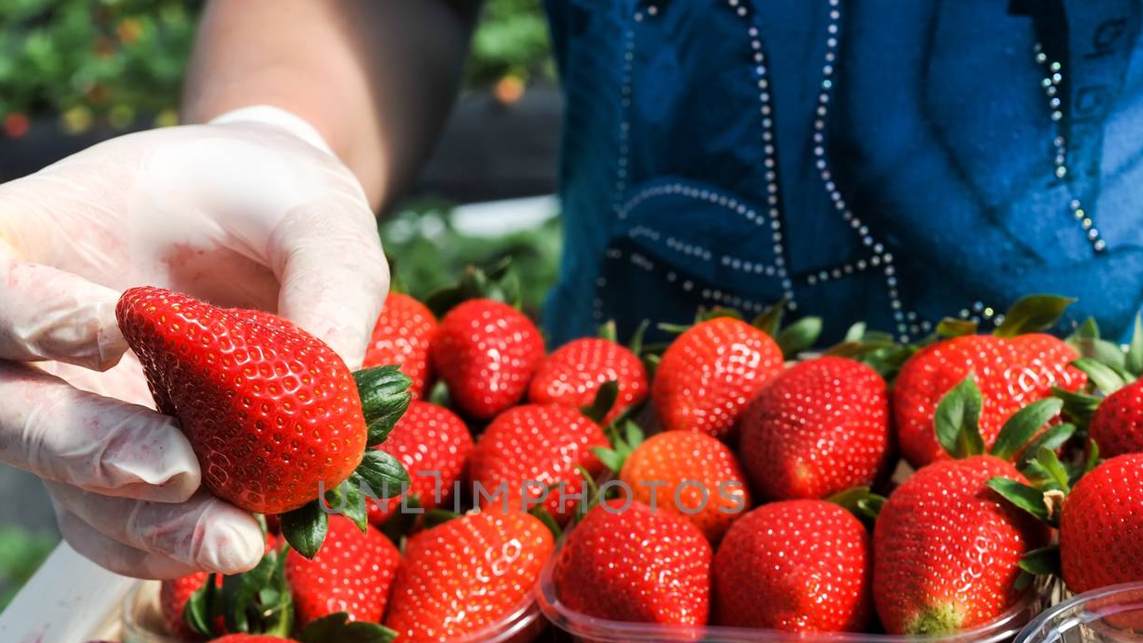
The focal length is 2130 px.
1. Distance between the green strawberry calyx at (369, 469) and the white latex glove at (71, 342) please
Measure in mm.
66 mm
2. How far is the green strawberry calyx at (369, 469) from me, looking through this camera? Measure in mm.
434 mm
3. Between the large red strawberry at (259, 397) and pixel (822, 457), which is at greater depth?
pixel (822, 457)
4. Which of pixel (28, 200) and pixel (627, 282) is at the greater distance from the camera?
pixel (627, 282)
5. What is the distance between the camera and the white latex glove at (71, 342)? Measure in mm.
434 mm
